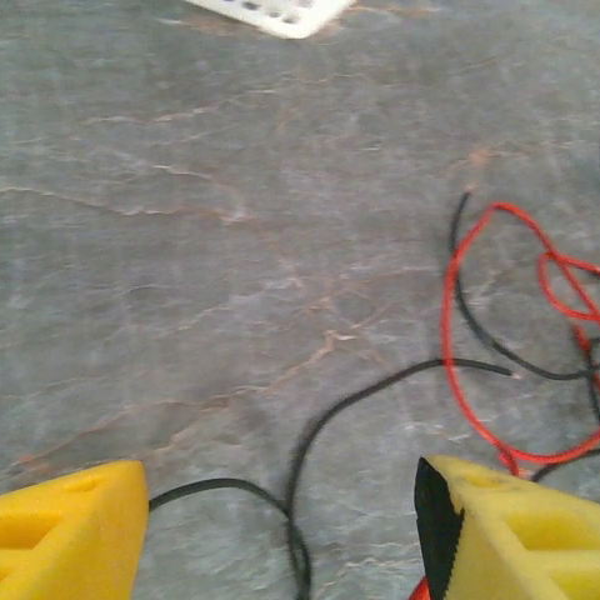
To line the gripper up with the white basket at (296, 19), it needs to move 0.7 centimeters right.
The range from the camera to the white basket is 23.1 centimeters.
Relative to where the jaws point in the wrist view, the white basket is 9.1 centimeters up.
